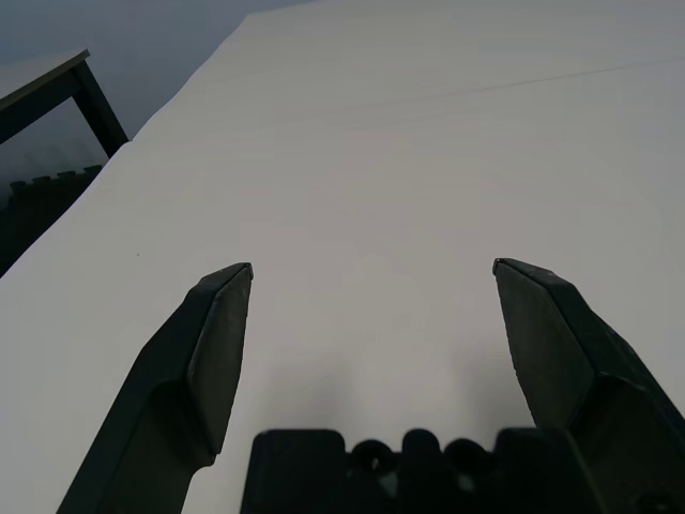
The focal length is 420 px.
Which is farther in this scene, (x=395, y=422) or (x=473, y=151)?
(x=473, y=151)

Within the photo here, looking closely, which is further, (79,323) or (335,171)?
(335,171)

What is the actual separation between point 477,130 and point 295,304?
210 mm

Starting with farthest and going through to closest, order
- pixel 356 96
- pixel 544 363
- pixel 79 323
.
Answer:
pixel 356 96, pixel 79 323, pixel 544 363

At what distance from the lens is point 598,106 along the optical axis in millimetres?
319

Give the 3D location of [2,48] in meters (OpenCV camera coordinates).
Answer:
(-0.958, -0.590, 1.178)

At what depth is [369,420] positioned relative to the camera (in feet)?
0.511

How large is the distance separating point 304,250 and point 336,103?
0.749 ft

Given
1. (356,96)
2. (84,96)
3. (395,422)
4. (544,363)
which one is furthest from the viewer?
(84,96)

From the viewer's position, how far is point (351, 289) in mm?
211

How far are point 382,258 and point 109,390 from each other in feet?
0.472

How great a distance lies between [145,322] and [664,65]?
1.458ft

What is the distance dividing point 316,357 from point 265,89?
0.399 metres

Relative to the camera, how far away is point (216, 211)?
0.293 meters

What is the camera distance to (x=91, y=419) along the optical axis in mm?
175

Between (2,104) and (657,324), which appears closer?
(657,324)

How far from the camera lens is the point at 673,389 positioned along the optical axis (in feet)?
0.478

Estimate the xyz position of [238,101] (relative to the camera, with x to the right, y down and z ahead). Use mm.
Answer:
(-119, -178, 474)

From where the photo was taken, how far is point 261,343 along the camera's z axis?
7.59 inches

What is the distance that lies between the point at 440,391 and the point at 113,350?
0.511 ft

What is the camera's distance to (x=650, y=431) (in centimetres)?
6.7

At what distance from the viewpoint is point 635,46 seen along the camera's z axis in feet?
1.306

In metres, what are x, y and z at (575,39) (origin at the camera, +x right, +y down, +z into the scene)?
(0.244, -0.231, 0.441)
